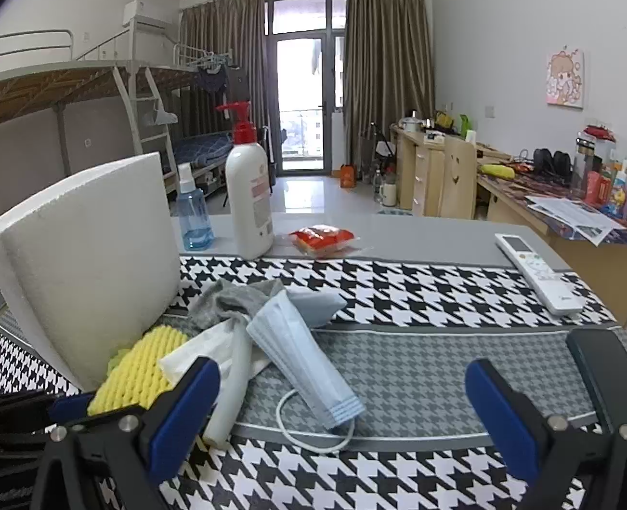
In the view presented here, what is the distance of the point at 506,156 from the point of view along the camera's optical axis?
4.941 feet

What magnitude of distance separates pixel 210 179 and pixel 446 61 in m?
2.96

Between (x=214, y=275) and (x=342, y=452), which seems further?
(x=214, y=275)

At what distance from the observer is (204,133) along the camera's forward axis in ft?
12.05

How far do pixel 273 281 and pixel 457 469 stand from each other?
0.739 feet

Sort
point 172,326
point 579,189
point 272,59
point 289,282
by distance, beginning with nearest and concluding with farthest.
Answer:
point 172,326 → point 289,282 → point 579,189 → point 272,59

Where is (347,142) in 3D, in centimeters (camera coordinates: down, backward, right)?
(-143.4, -354.8, 40.6)

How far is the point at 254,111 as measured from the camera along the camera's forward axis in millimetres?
3513

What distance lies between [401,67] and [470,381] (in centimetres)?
390.7

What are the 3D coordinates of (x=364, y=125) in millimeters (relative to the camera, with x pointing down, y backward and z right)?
(-1635, -3410, 608)

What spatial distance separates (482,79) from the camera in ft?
5.72

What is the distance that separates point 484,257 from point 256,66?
3902 mm

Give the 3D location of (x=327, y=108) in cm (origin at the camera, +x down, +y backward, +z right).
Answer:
(-193.3, -354.7, 14.8)

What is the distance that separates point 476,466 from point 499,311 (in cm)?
18.0

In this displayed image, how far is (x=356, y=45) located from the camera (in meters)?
2.96

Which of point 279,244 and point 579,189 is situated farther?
point 579,189

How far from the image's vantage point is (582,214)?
1.784ft

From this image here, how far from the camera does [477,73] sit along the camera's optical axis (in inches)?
71.09

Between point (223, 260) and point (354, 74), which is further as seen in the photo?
point (354, 74)

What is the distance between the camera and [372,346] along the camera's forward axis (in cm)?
24.1

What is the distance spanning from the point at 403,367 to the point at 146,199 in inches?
10.72

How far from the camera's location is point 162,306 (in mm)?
279

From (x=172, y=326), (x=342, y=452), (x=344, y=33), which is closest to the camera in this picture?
(x=342, y=452)
